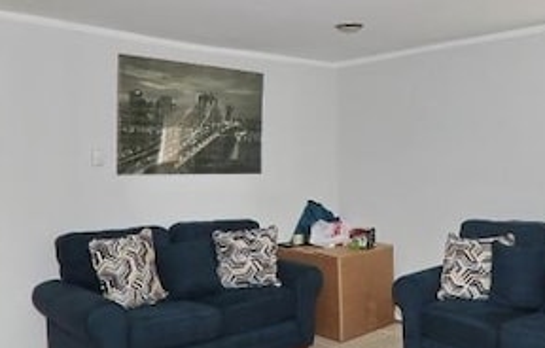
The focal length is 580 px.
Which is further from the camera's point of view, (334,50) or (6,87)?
(334,50)

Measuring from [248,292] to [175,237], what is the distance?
2.38ft

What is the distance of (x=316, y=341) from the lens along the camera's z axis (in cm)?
441

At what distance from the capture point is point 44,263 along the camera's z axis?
12.9 ft

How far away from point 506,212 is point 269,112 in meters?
2.14

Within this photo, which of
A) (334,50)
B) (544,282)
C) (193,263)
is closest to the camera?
(544,282)

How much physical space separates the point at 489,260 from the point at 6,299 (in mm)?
2969

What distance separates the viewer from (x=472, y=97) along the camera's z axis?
4.21 m

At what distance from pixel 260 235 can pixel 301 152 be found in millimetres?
1287

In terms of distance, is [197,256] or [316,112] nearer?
[197,256]

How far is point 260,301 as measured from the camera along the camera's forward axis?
377 centimetres

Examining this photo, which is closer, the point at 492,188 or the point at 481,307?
the point at 481,307

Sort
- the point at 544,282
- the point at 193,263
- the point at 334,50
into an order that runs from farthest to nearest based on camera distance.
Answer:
the point at 334,50 → the point at 193,263 → the point at 544,282

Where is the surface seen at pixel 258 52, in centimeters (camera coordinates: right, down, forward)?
(-9, -100, 491)

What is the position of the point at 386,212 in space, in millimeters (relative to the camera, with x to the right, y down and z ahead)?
(996, 336, 4929)

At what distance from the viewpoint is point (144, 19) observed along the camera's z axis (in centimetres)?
385

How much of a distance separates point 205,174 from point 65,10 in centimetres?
156

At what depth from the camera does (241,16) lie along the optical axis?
145 inches

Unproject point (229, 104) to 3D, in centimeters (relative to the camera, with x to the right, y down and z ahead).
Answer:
(-32, -55, 479)

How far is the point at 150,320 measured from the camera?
3.30 metres

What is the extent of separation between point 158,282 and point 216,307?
1.42 feet

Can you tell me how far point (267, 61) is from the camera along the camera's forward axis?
16.5ft

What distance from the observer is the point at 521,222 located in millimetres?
3717
